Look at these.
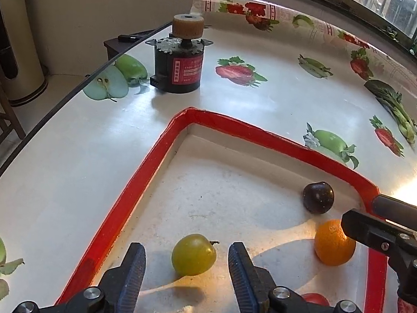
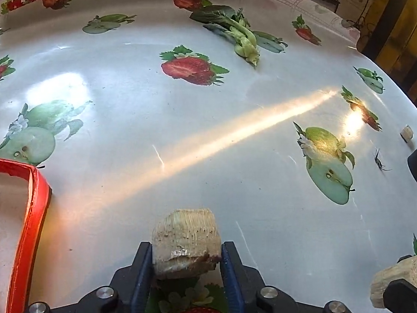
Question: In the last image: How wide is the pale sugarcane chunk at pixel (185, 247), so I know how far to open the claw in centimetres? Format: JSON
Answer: {"value_cm": 3.3}

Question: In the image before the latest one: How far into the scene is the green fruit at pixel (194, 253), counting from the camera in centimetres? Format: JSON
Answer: {"value_cm": 13.4}

